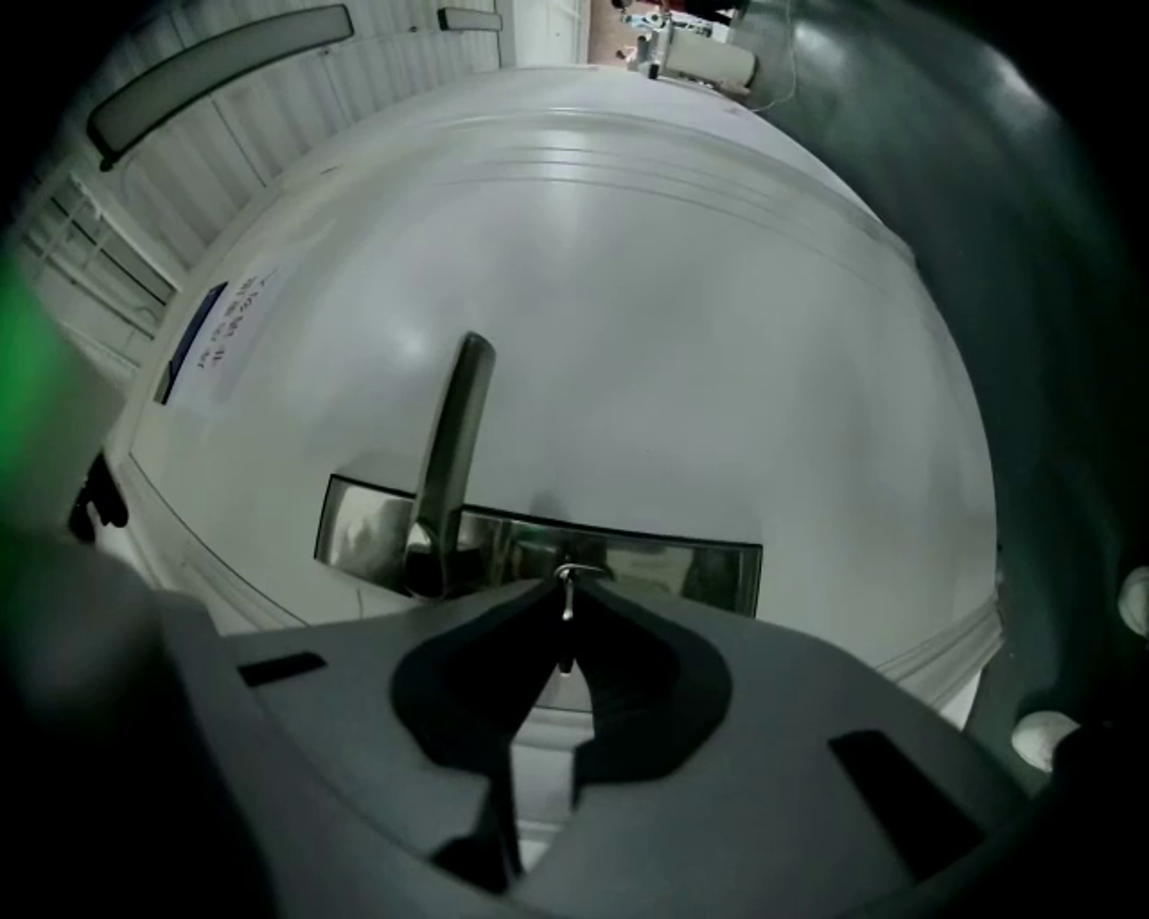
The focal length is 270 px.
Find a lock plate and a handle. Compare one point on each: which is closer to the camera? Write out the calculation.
Lock plate: pixel (537, 544), depth ~ 16.3 cm
Handle: pixel (455, 456), depth ~ 12.0 cm
Depths: 12.0 < 16.3
Answer: handle
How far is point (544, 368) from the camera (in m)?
0.202
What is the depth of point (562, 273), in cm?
23.1
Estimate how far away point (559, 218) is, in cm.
25.8
